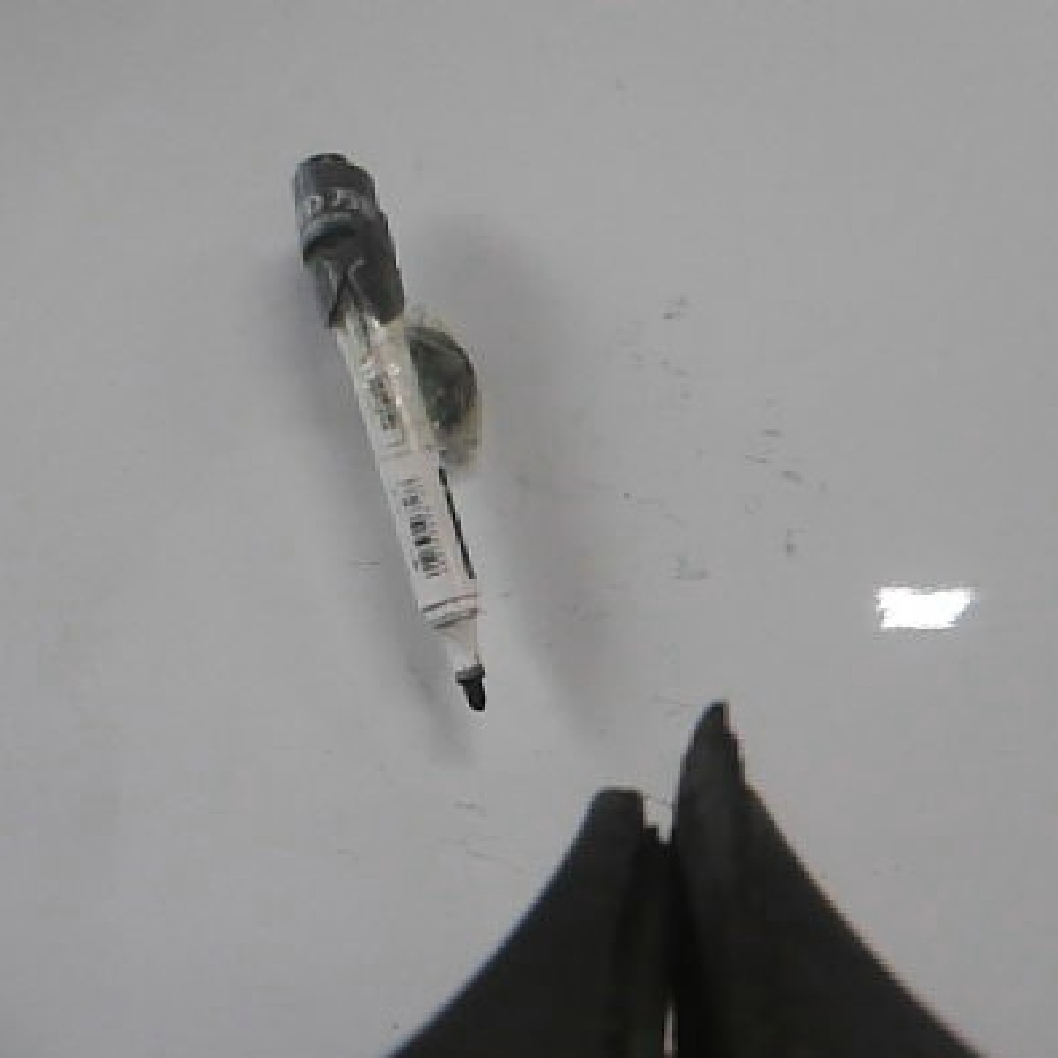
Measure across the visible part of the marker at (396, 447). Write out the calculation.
Physical size ≈ 12.9 cm
Opposite edges: (324, 157), (452, 671)
Size in pixels = √((452 − 324)² + (671 − 157)²) = 530 px
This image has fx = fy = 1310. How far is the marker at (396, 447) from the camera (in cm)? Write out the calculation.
Depth = focal length × physical size ÷ size in pixels = 1310 × 12.9 ÷ 530 = 31.9 cm
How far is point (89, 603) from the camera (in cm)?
34.2
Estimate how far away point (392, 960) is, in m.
0.33
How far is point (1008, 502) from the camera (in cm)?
32.5
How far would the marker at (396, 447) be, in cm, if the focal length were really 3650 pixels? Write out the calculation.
Depth = focal length × physical size ÷ size in pixels = 3650 × 12.9 ÷ 530 = 88.8 cm
